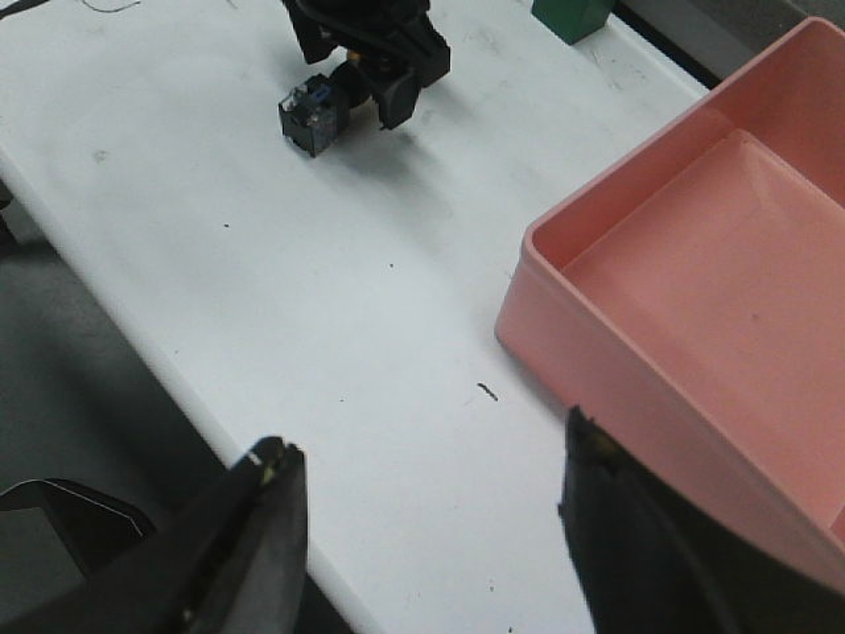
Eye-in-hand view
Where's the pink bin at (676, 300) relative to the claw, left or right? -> right
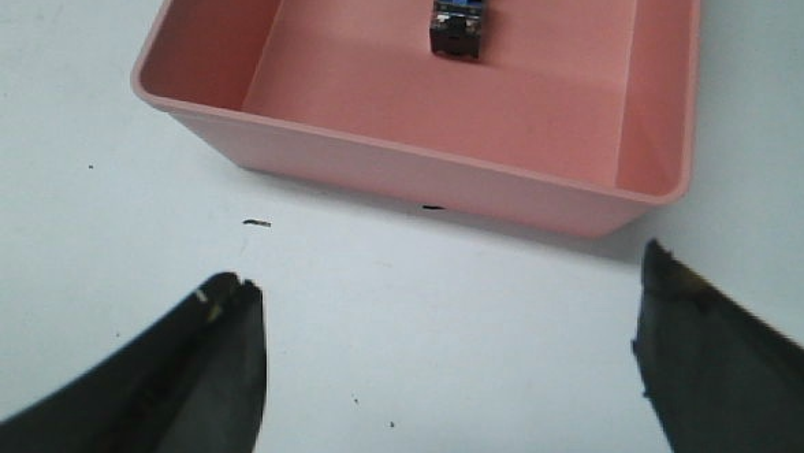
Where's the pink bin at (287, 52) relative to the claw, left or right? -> left
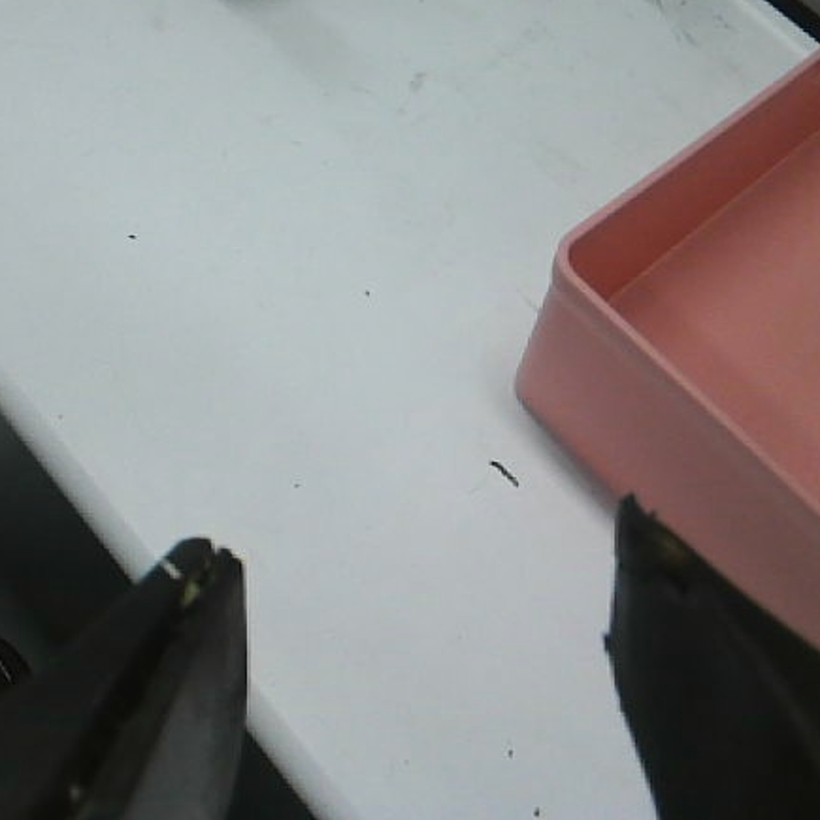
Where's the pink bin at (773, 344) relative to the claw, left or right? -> right
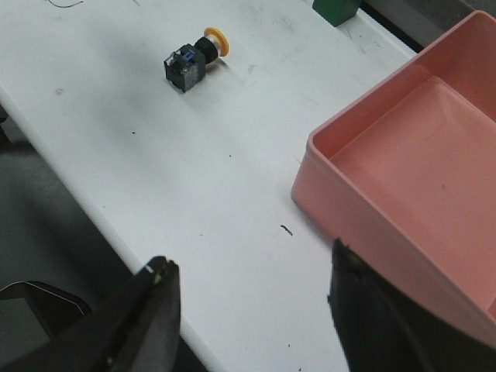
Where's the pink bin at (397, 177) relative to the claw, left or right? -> right
